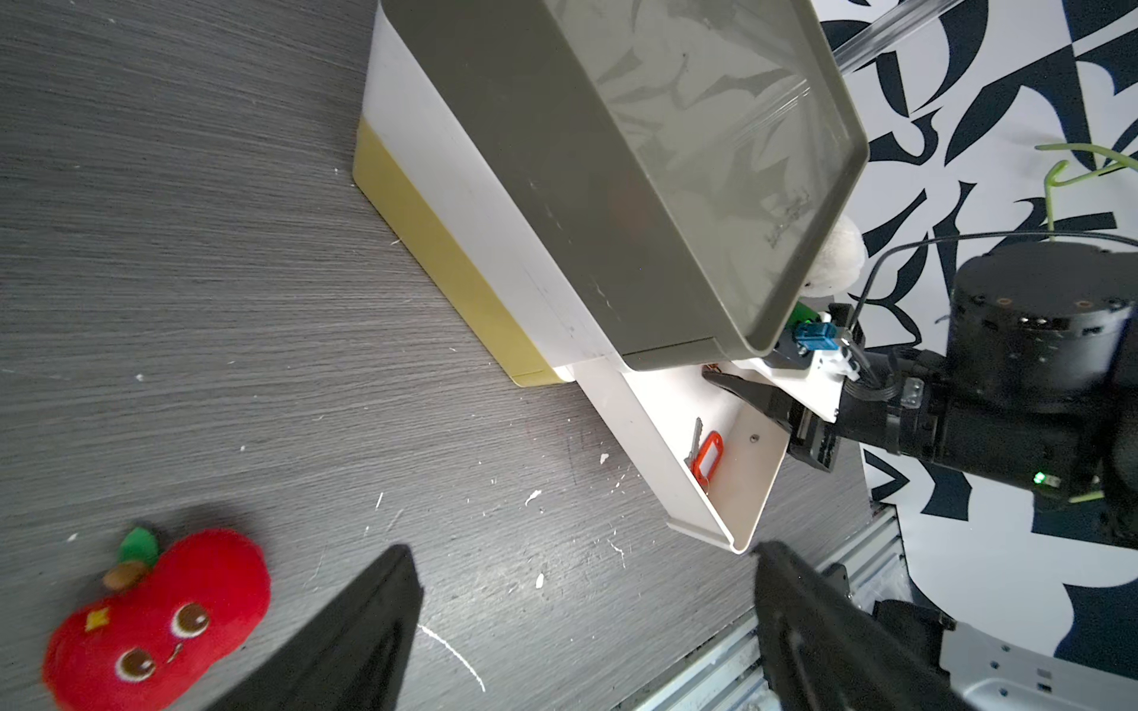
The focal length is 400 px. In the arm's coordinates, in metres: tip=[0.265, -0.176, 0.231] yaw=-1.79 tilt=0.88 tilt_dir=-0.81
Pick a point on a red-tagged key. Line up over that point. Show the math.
Red-tagged key: pixel (707, 460)
Spot straight below the gripper: (402, 485)
Error right in the image: about 0.230 m
Error up in the image: about 0.011 m
Image right, in the arm's axes = (cos(yaw), sin(yaw)) = (cos(-1.79), sin(-1.79)) = (-0.217, -0.976)
Image up, in the arm's axes = (-sin(yaw), cos(yaw)) = (0.976, -0.217)
Move = error right * image right + error up * image up = 0.230 * (-0.217, -0.976) + 0.011 * (0.976, -0.217) = (-0.039, -0.227) m
Goal = tip + move = (0.265, -0.176) + (-0.039, -0.227) = (0.226, -0.403) m
Length of the move = sqrt((-0.039)^2 + (-0.227)^2) = 0.230 m
Already lined up (within 0.02 m)? 0.230 >= 0.02, so no
